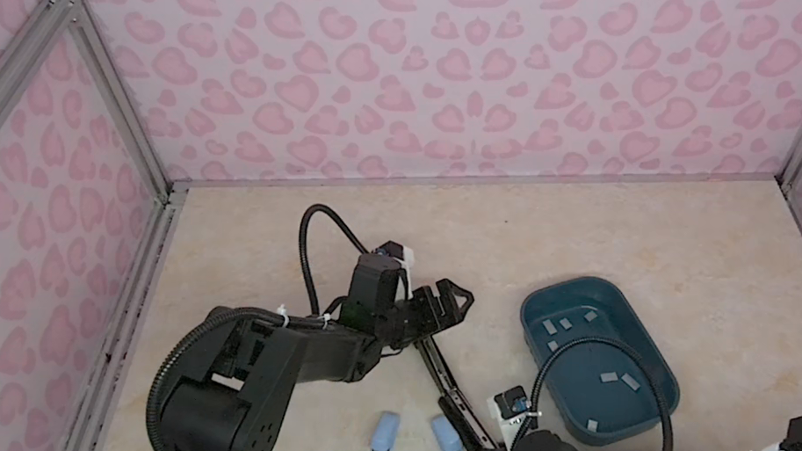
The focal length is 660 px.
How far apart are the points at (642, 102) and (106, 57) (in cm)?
88.8
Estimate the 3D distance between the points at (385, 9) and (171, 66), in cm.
37.0
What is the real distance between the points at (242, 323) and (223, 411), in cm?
9.2
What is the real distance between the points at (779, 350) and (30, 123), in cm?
113.5
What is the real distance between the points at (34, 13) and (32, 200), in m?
0.254
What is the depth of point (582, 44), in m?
1.057
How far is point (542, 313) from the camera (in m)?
1.040
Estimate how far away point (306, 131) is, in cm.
117.7
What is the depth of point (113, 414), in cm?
95.4
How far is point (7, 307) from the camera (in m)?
0.864
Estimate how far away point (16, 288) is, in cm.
88.2
